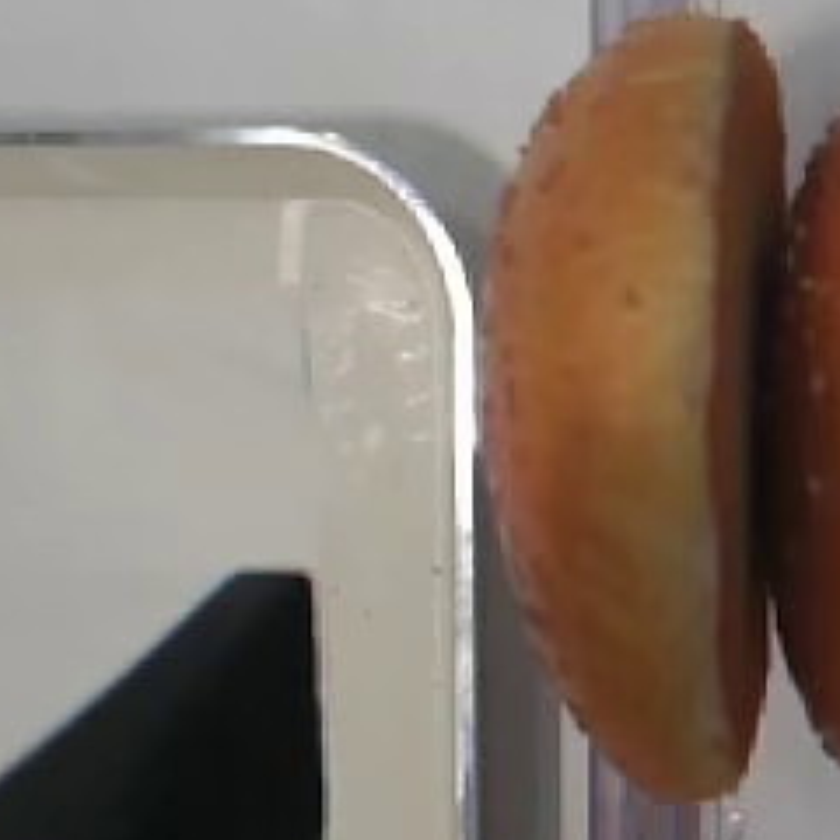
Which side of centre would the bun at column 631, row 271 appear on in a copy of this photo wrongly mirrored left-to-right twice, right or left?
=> right
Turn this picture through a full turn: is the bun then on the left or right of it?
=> right
